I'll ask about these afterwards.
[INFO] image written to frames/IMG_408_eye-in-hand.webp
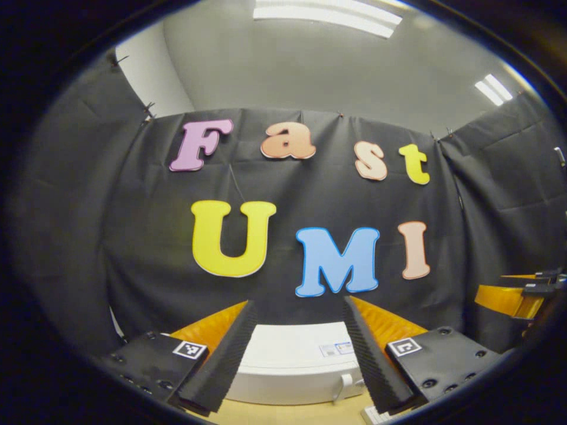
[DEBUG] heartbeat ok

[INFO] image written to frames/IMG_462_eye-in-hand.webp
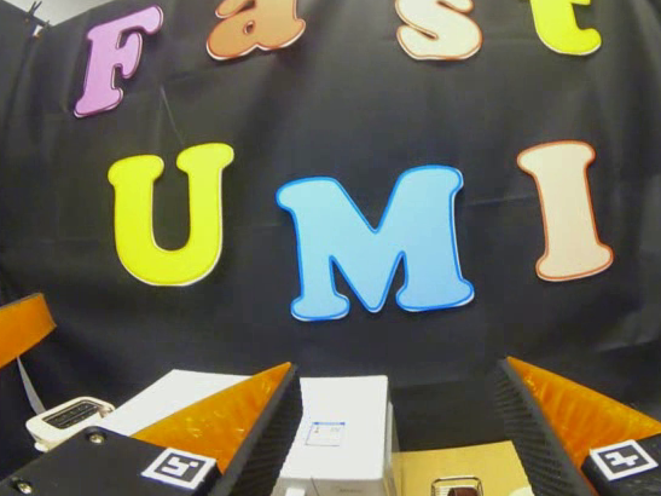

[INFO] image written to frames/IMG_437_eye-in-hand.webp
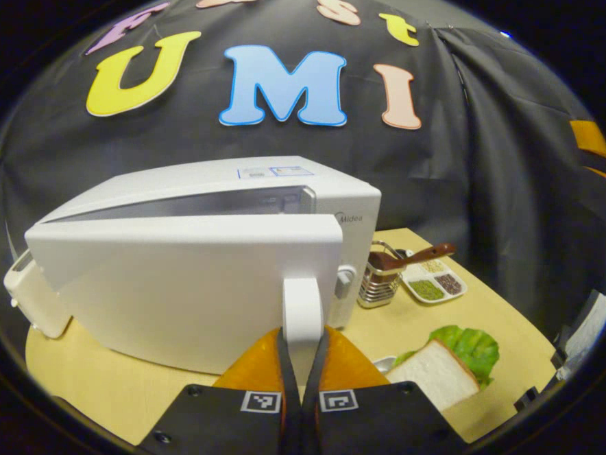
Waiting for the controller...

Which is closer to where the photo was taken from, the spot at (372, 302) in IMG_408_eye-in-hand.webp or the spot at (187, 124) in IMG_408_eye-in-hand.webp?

The spot at (372, 302) in IMG_408_eye-in-hand.webp is nearer.

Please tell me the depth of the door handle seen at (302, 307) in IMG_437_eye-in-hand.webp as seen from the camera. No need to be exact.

About 5 in.

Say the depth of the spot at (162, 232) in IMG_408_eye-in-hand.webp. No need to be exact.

Around 26 in.

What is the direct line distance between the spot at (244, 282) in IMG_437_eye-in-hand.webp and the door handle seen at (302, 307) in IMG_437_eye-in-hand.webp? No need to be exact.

About 2 in apart.

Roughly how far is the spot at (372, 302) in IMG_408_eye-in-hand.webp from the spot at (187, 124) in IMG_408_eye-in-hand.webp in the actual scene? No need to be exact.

Just about 54 in.

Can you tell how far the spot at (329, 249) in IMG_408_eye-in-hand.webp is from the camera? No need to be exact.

28 in.

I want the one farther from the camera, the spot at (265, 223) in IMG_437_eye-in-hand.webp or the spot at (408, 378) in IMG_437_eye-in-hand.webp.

It's the spot at (408, 378) in IMG_437_eye-in-hand.webp.

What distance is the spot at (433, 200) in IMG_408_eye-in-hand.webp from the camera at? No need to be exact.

That's 32 in.

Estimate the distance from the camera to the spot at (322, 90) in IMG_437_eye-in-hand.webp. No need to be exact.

Approximately 20 in.

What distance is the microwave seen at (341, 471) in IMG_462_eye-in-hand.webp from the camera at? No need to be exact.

I'd estimate 14 in.

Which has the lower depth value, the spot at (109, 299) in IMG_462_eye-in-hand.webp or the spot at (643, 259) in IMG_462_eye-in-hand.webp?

The spot at (643, 259) in IMG_462_eye-in-hand.webp is in front.

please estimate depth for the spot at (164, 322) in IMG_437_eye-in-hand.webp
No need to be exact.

The depth is 6 in.

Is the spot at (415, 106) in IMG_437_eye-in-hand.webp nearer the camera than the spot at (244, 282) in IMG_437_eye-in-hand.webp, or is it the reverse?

The spot at (244, 282) in IMG_437_eye-in-hand.webp, I think.

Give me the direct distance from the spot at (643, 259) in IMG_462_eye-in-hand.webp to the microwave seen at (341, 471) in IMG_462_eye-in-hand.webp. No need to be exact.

Around 28 in, point to point.

